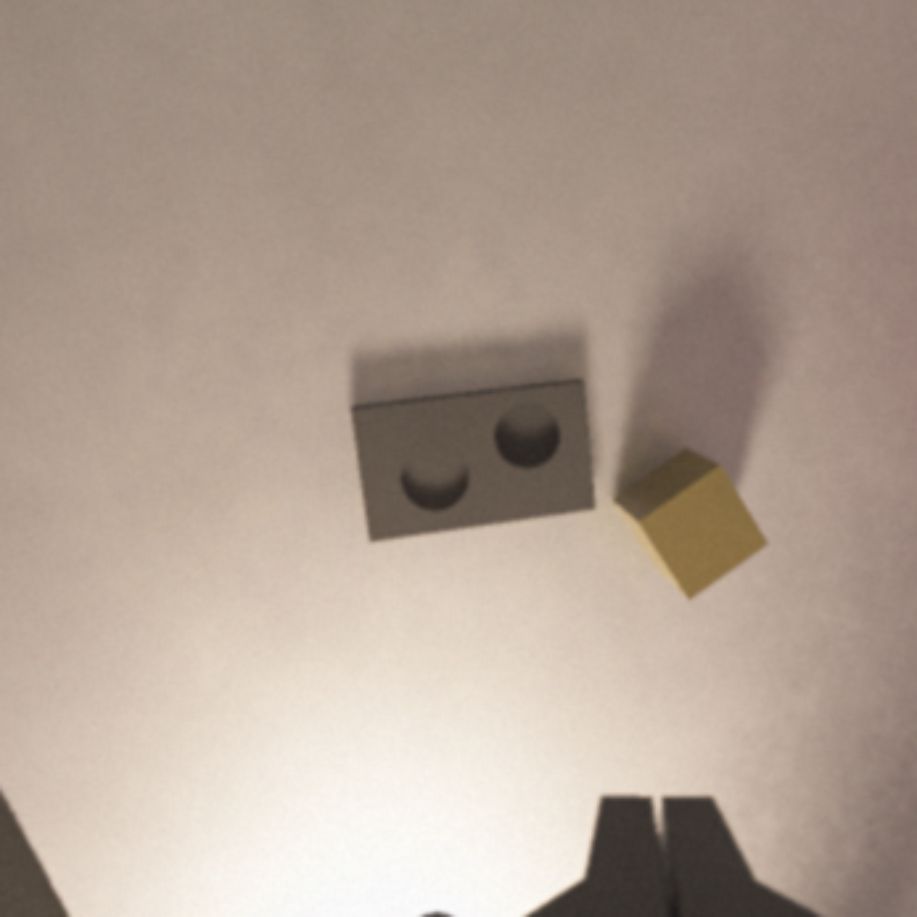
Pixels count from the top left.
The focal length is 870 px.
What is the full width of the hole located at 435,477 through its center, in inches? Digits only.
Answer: 1
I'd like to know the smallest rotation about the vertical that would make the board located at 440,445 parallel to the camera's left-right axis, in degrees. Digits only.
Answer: 7
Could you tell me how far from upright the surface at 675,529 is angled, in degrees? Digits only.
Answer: 90
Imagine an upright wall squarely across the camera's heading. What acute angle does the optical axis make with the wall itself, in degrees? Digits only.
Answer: 11
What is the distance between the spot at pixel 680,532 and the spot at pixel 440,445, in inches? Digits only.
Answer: 4
